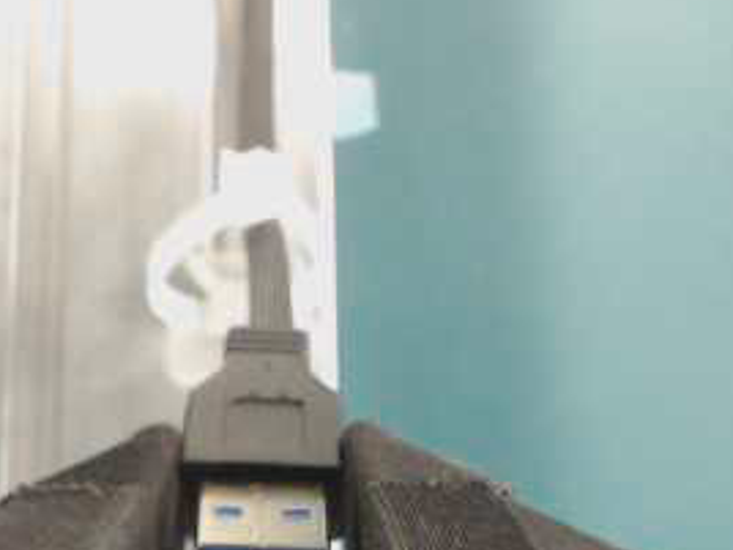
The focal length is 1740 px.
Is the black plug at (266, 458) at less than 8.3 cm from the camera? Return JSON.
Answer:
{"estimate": false}
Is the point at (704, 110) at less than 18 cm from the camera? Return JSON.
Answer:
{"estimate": false}
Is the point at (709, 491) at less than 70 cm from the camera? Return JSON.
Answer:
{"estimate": true}
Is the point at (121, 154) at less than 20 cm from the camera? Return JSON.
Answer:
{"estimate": false}
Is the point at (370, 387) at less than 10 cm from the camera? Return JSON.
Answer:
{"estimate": false}
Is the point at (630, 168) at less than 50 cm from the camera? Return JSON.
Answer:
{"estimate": true}
